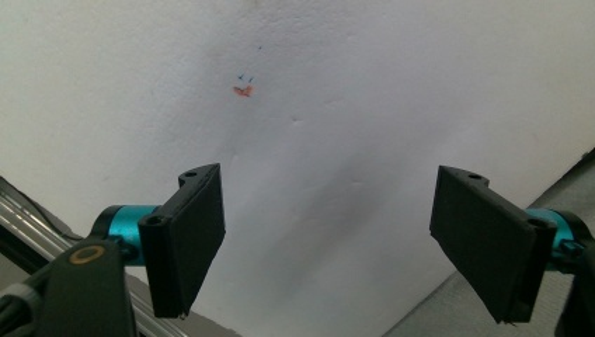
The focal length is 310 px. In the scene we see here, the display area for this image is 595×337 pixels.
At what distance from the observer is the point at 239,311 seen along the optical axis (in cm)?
18.3

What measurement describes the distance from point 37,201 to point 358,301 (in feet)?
0.654

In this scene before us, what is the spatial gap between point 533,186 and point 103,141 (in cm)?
22.3

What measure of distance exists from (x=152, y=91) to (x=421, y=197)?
0.485ft

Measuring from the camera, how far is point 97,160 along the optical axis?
0.559 ft

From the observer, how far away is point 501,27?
13.1cm

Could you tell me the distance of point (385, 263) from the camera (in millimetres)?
163

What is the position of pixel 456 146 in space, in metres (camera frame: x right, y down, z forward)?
(0.076, -0.011, 0.145)

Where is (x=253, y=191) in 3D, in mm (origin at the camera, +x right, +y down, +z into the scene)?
(-24, 12, 163)

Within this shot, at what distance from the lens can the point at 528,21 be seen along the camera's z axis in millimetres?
129

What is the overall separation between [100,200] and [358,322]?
0.165m

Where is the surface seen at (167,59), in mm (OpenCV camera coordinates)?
(-65, -55, 152)

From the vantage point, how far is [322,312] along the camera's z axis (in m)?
0.176

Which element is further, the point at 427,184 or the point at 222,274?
the point at 222,274

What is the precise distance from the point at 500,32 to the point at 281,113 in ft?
0.338

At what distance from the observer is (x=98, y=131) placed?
0.166 m

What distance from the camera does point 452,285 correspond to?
0.162m

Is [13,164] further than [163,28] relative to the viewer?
Yes

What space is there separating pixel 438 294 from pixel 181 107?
0.169 meters

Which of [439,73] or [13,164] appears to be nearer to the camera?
[439,73]

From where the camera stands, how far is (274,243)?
6.64 inches
